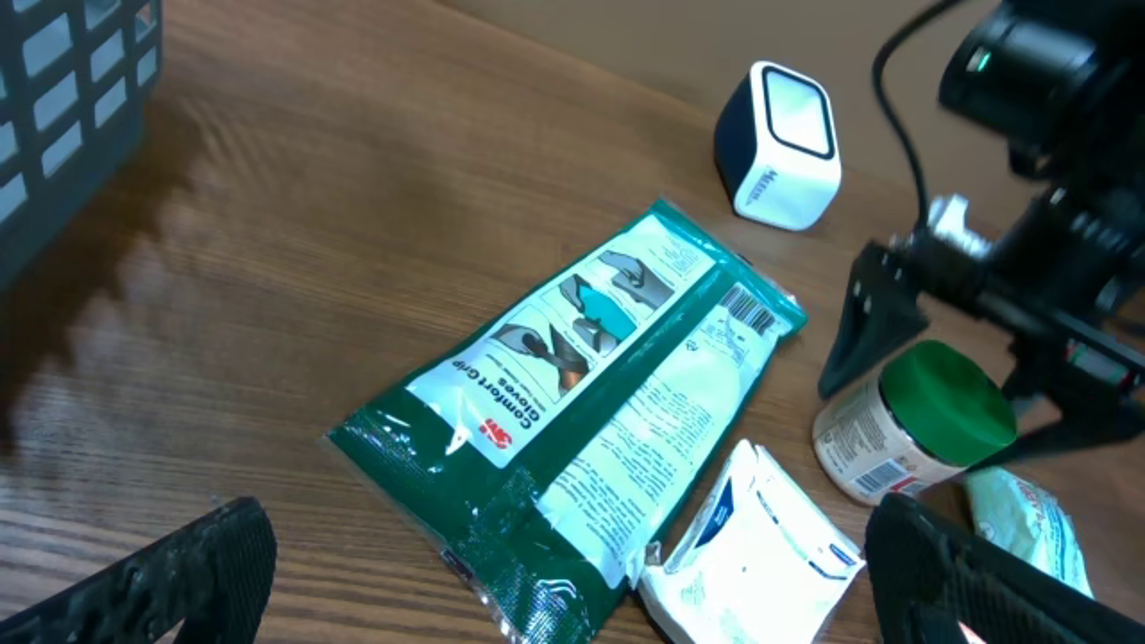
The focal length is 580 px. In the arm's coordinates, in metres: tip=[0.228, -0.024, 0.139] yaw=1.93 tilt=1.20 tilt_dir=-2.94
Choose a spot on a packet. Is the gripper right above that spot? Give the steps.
Packet: at (534, 444)
Going straight down, the gripper lands: below the image
Error right in the image ≈ 0.039 m
Error up in the image ≈ 0.099 m
Image right, in the arm's axes = (cos(yaw), sin(yaw)) = (cos(1.93), sin(1.93)) = (-0.352, 0.936)
Image up, in the arm's axes = (-sin(yaw), cos(yaw)) = (-0.936, -0.352)
Move = error right * image right + error up * image up = 0.039 * (-0.352, 0.936) + 0.099 * (-0.936, -0.352) = (-0.106, 0.002) m
Goal = tip + move = (0.228, -0.024) + (-0.106, 0.002) = (0.122, -0.022) m
Length of the move = sqrt((-0.106)^2 + 0.002^2) = 0.106 m
Lined up (within 0.02 m)? 0.106 >= 0.02, so no
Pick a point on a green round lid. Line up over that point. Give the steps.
Green round lid: at (952, 410)
Going straight down, the gripper lands: below the image
Error right in the image ≈ 0.238 m
Error up in the image ≈ 0.122 m
Image right, in the arm's axes = (cos(yaw), sin(yaw)) = (cos(1.93), sin(1.93)) = (-0.352, 0.936)
Image up, in the arm's axes = (-sin(yaw), cos(yaw)) = (-0.936, -0.352)
Move = error right * image right + error up * image up = 0.238 * (-0.352, 0.936) + 0.122 * (-0.936, -0.352) = (-0.198, 0.180) m
Goal = tip + move = (0.228, -0.024) + (-0.198, 0.180) = (0.030, 0.156) m
Length of the move = sqrt((-0.198)^2 + 0.180^2) = 0.268 m
Already lined up (within 0.02 m)? 0.268 >= 0.02, so no
